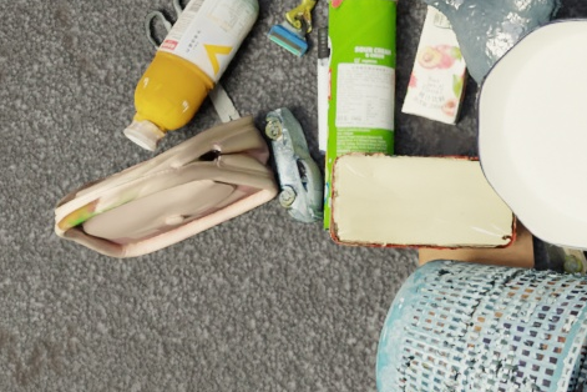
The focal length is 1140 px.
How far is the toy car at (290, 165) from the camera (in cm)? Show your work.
Opposite edges: (283, 107), (307, 223)
True span across the view ~ 11.8 cm
Apparent span = sqrt((307 - 283)**2 + (223 - 107)**2) = 118 px
Depth = focal length * true span / apparent span = 1140 * 11.8 / 118 = 114.0 cm
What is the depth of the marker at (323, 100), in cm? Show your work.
Opposite edges: (324, 57), (322, 153)
True span across the view ~ 9.7 cm
Apparent span = sqrt((324 - 322)**2 + (153 - 57)**2) = 96 px
Depth = focal length * true span / apparent span = 1140 * 9.7 / 96 = 115.2 cm
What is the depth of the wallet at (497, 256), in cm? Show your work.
Opposite edges: (417, 249), (534, 249)
True span across the view ~ 11.3 cm
Apparent span = 534 - 417 = 117 px
Depth = focal length * true span / apparent span = 1140 * 11.3 / 117 = 110.1 cm
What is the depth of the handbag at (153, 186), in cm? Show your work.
Opposite edges: (58, 236), (266, 141)
True span across the view ~ 21.6 cm
Apparent span = sqrt((266 - 58)**2 + (236 - 141)**2) = 229 px
Depth = focal length * true span / apparent span = 1140 * 21.6 / 229 = 107.5 cm
